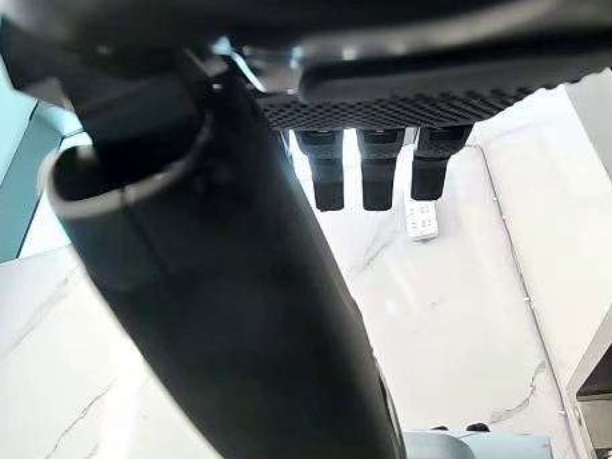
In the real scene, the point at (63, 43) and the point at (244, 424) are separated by 0.058 meters, point to point.
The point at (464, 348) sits 0.779 meters from the camera.
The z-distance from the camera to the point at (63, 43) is 0.052 meters.
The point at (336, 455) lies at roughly 0.069 meters from the camera.
